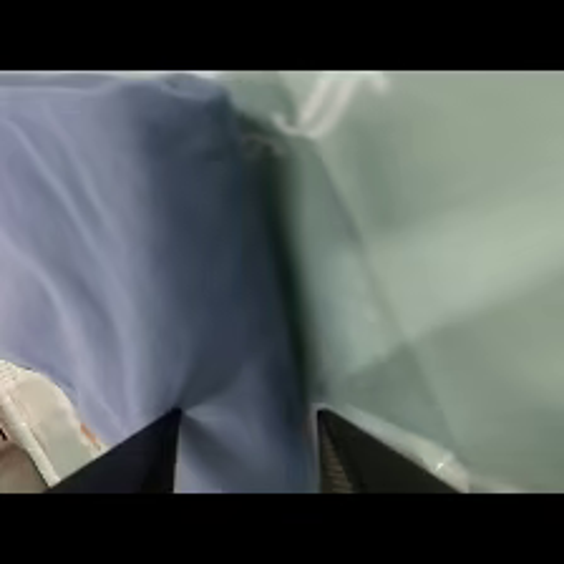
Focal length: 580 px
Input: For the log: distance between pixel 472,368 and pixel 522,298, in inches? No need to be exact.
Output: roughly 1 in
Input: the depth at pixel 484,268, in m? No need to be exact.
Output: roughly 0.11 m
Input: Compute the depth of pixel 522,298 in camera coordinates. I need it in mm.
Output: roughly 102 mm
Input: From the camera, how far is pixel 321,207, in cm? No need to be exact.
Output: roughly 13 cm
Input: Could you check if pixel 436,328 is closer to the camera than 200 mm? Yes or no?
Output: yes
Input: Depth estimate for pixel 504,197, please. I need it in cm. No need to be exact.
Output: roughly 10 cm
